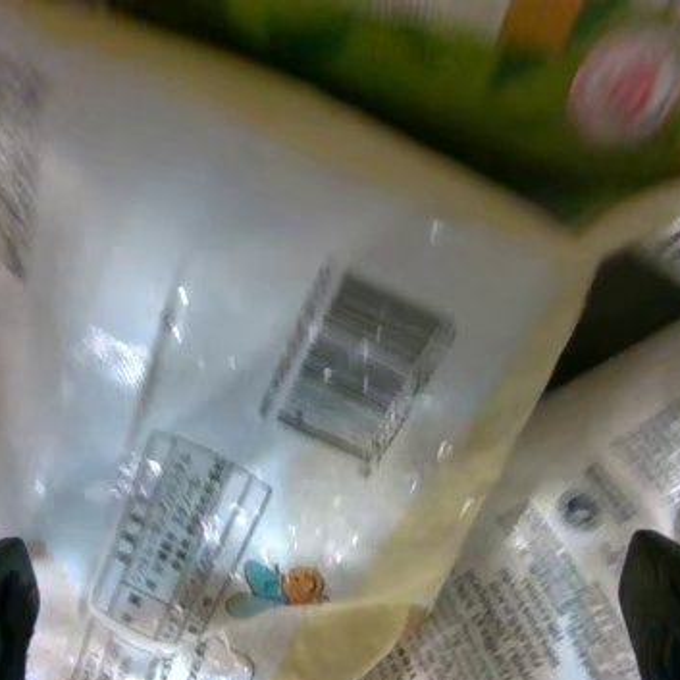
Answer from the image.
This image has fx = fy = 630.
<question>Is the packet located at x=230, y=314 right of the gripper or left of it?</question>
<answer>Going by the photo, left.</answer>
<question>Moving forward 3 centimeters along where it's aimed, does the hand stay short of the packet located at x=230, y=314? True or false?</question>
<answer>False.</answer>
